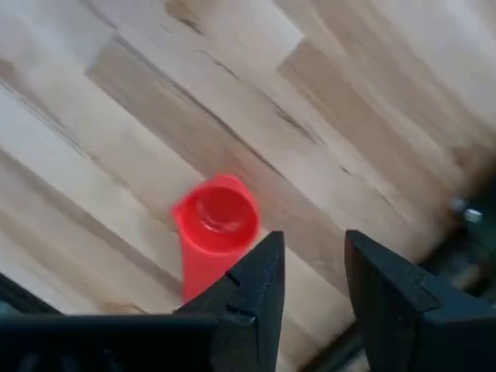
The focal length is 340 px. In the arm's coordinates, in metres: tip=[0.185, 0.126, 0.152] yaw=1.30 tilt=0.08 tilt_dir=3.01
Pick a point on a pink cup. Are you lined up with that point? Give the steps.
Pink cup: at (216, 219)
Spot straight below the gripper: (303, 152)
Offset right in the picture ≈ -0.068 m
Offset up in the picture ≈ -0.050 m
Picture right, in the arm's axes = (cos(yaw), sin(yaw)) = (cos(1.30), sin(1.30)) = (0.267, 0.964)
Picture up, in the arm's axes = (-sin(yaw), cos(yaw)) = (-0.964, 0.267)
Move = offset right × picture right + offset up × picture up = -0.068 × (0.267, 0.964) + (-0.050) × (-0.964, 0.267) = (0.030, -0.079) m
Goal = tip + move = (0.185, 0.126) + (0.030, -0.079) = (0.215, 0.047) m
Length of the move = √(0.030² + (-0.079)²) = 0.085 m
Lined up (within 0.02 m)? 0.085 ≥ 0.02, so no
